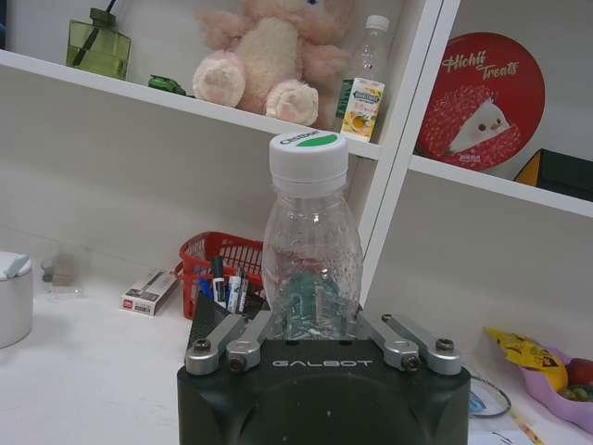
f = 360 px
[request] If I drew a straight line from the small green toy car at pixel column 167, row 83 to the spot at column 553, row 285, how long would it be? Roughly is fine.
[reply] They're about 0.77 m apart.
[request] Can you measure the spot at column 114, row 233 to the spot at column 491, row 244? Roughly is fine.
[reply] About 0.74 m apart.
[request] Depth to the spot at column 58, row 149, please. Roughly is fine.
[reply] It's roughly 0.70 m from the lens.
[request] Tell me the distance from the camera to the spot at column 489, row 37. Roughly is fine.
[reply] 0.54 m or so.
